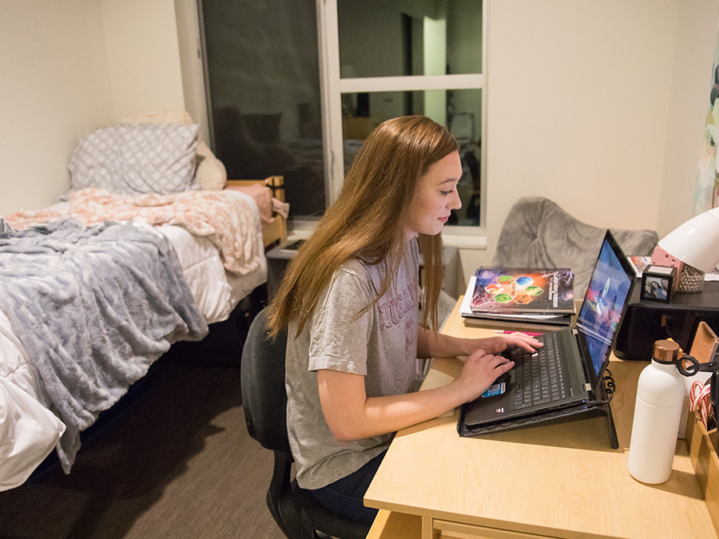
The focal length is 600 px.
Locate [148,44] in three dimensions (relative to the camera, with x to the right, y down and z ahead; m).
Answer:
(-1.18, -1.27, 3.35)

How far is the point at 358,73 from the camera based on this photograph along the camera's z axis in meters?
3.25

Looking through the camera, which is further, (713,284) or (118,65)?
(118,65)

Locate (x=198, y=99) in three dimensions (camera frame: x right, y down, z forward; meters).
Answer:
(-0.94, -1.00, 3.49)

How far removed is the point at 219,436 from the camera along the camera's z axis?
230cm

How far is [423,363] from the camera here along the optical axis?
193 centimetres

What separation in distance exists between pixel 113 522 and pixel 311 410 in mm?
1096

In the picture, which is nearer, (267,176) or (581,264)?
(581,264)

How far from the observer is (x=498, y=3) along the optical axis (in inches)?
108

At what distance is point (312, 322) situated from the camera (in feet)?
3.39

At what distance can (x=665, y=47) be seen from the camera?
99.9 inches

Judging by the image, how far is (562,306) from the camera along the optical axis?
1.43 metres

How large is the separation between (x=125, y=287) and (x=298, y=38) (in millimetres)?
1855

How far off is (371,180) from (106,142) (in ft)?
8.52

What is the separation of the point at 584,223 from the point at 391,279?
6.43 feet

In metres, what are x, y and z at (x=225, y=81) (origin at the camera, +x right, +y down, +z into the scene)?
(-0.79, -1.10, 3.51)

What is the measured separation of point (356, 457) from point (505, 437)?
0.29 m

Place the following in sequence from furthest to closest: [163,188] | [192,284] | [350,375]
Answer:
[163,188], [192,284], [350,375]

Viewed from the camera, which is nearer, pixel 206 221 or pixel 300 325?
pixel 300 325

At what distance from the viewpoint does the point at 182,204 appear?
8.89 ft

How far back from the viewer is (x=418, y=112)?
320 centimetres

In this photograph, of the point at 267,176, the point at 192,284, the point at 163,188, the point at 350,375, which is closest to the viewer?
the point at 350,375

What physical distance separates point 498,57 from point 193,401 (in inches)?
81.8
